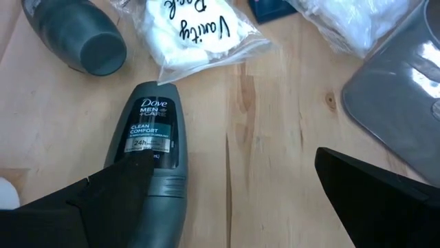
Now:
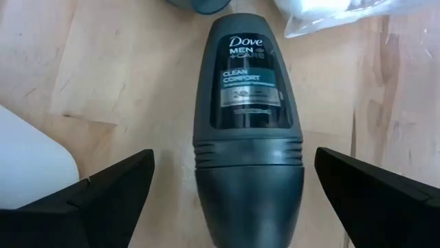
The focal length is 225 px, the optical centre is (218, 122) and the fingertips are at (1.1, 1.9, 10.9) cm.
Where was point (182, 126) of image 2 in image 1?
[91, 163]
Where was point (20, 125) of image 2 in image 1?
out of view
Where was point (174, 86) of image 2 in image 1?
[82, 132]
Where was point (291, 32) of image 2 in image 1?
[166, 79]
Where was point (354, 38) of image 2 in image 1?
[222, 80]
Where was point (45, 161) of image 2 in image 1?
out of view
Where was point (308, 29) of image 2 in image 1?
[178, 76]
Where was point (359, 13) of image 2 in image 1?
[214, 63]
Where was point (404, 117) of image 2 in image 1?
[263, 133]
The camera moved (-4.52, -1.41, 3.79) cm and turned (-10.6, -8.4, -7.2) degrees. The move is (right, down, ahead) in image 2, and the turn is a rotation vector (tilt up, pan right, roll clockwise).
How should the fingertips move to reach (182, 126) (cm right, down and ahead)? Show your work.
Same point in image 1: (91, 163)
Lens distortion: small
With the camera's turn undone = (91, 163) rotated by (10.6, 8.4, 7.2) degrees = (131, 107)
Disparity in x = 131 - 182 = -51 px
Pixels from centre = 131 - 218 = -87 px
Depth = (focal length * move right - pixels from centre * move ahead) / disparity = (225 * (-4.52) - (-87) * 3.79) / (-51) = (-1017 - (-329.73)) / (-51) = -687.27 / (-51) = 13.5 cm
Right of the camera = (x - centre x) * depth / focal length = (182 - 218) * 13.5 / 225 = -2.2 cm
Down from the camera = (y - centre y) * depth / focal length = (126 - 122) * 13.5 / 225 = 0.2 cm
Offset = (right, down, depth) - fingertips = (-2.2, 0.2, 13.5) - (1.1, 1.9, 10.9) = (-3.3, -1.7, 2.6) cm
Between the fingers? no
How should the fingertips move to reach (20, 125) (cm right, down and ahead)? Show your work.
Same point in image 1: out of view, so can't triangulate
Depth by eye ~ 12.0 cm
Right of the camera = (x - centre x) * depth / focal length = (20 - 218) * 12.0 / 225 = -10.6 cm
Down from the camera = (y - centre y) * depth / focal length = (125 - 122) * 12.0 / 225 = 0.2 cm
Offset = (right, down, depth) - fingertips = (-10.6, 0.2, 12.0) - (1.1, 1.9, 10.9) = (-11.7, -1.7, 1.1) cm
Between the fingers? no
